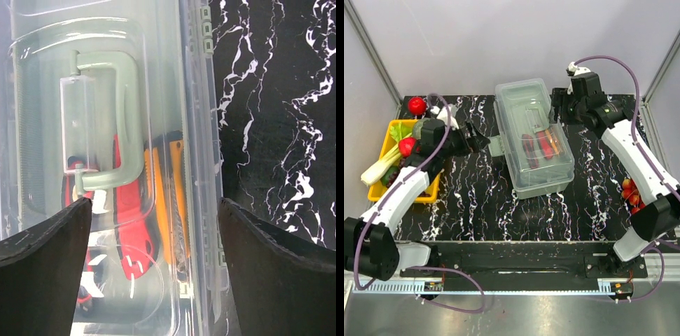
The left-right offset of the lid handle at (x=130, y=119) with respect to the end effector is 2.1 cm left.
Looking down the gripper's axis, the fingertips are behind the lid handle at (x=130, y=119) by 9.3 cm.
